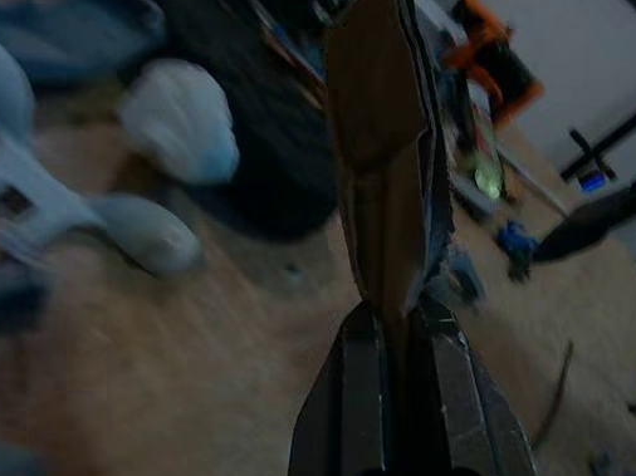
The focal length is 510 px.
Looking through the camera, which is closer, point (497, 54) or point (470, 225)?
point (470, 225)

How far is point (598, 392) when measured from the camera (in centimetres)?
36.0

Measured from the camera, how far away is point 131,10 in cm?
23.5

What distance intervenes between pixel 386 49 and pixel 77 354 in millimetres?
120

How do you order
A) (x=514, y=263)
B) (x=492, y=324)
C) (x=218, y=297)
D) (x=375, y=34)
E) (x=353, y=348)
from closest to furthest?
1. (x=353, y=348)
2. (x=375, y=34)
3. (x=218, y=297)
4. (x=492, y=324)
5. (x=514, y=263)

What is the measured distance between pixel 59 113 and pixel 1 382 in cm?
10.8

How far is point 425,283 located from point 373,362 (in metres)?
0.021

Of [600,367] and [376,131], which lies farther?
[600,367]

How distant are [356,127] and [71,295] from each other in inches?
4.24

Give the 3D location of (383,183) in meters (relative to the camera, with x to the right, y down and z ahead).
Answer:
(0.013, -0.010, 0.099)

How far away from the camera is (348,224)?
0.104 meters

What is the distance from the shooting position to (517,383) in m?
0.295

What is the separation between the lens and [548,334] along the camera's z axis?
366mm

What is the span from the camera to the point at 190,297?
0.190m

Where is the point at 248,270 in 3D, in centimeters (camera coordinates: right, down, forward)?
(-2.8, 1.4, 21.6)

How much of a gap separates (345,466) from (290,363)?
0.136 metres

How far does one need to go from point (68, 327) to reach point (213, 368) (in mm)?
47

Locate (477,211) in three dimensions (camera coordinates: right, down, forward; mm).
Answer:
(131, -22, 418)

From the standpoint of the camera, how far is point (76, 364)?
15.1 cm

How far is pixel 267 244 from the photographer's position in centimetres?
23.4

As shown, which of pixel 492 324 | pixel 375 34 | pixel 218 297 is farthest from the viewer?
pixel 492 324

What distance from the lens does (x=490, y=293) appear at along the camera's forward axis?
1.139 ft

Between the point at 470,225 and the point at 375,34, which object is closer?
the point at 375,34
